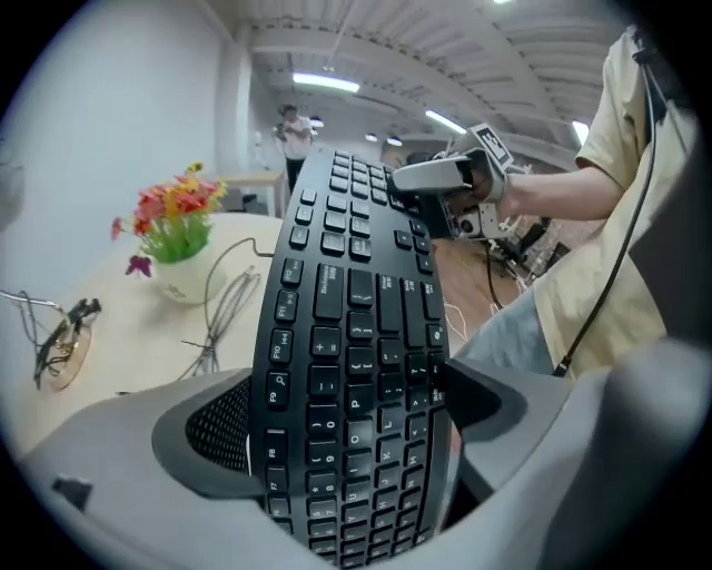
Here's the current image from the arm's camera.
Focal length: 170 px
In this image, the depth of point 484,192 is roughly 16.3 cm.
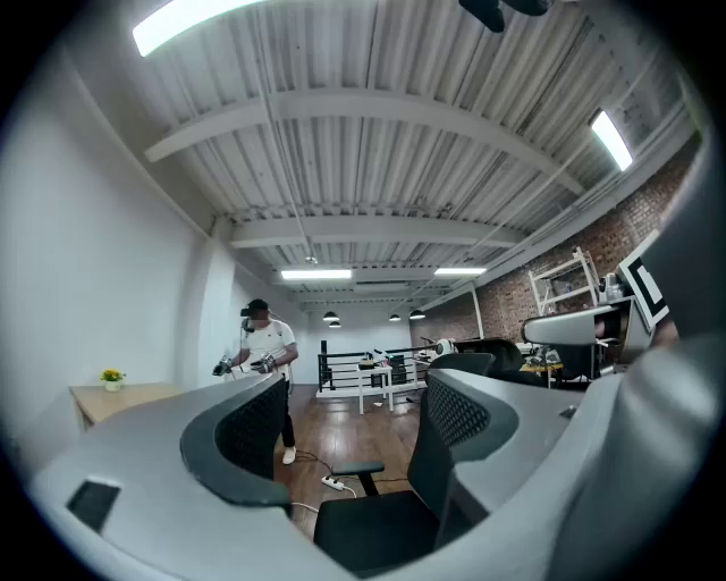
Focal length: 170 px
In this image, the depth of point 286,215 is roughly 230.0 cm.
